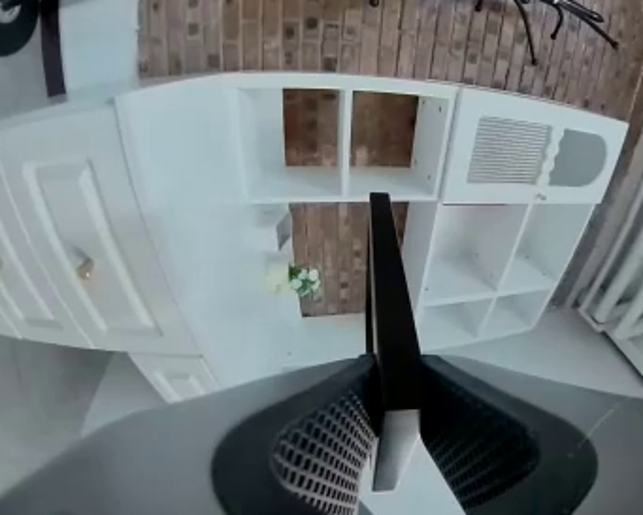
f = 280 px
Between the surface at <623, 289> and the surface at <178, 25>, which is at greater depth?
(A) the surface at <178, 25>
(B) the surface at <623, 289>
(B)

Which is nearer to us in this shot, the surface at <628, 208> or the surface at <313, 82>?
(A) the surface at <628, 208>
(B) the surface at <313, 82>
(B)

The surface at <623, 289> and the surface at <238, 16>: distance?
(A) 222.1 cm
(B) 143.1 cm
(A)

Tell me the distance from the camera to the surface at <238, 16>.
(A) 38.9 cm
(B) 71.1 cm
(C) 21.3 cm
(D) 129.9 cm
(B)

